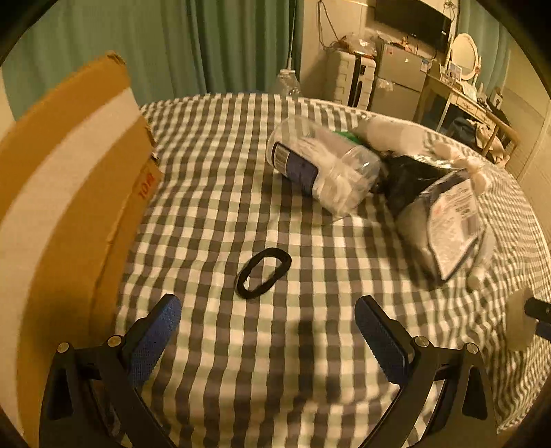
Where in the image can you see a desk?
(461, 100)

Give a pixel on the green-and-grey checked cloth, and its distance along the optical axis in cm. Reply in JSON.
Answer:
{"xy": [214, 192], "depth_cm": 19.1}

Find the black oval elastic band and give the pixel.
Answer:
(263, 272)

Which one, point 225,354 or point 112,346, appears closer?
point 112,346

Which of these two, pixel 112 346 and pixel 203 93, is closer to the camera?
pixel 112 346

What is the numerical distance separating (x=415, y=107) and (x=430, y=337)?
1691 mm

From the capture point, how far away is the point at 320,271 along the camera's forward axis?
5.99 inches

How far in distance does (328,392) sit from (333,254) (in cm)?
10.2

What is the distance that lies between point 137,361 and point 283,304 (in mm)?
101

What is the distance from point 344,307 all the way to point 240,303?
0.072 metres

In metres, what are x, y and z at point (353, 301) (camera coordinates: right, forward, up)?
(0.062, 0.139, -0.047)

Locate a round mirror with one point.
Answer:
(463, 55)

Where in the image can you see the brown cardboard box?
(65, 192)

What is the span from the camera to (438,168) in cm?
14.4

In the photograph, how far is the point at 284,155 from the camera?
16.4 centimetres

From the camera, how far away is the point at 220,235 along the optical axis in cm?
16.8

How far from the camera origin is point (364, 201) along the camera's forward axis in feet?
0.617

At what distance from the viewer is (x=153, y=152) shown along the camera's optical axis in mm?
167

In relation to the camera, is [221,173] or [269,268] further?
[221,173]

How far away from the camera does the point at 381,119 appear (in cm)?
18.2

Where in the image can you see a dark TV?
(411, 15)

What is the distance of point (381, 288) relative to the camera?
0.468ft

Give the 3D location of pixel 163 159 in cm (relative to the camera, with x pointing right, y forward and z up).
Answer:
(-12.2, 21.5, 8.8)
